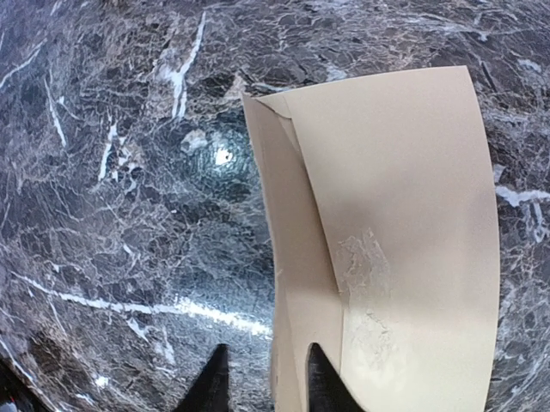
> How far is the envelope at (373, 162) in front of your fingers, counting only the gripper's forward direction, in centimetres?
The envelope at (373, 162): 6.3 centimetres.
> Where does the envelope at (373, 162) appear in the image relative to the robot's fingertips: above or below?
The envelope at (373, 162) appears above the robot's fingertips in the image.
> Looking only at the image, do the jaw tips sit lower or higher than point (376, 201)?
In the image, the jaw tips appear lower than point (376, 201).
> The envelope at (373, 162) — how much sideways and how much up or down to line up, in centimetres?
Move 4.8 centimetres right and 5.0 centimetres up to align with the envelope at (373, 162).
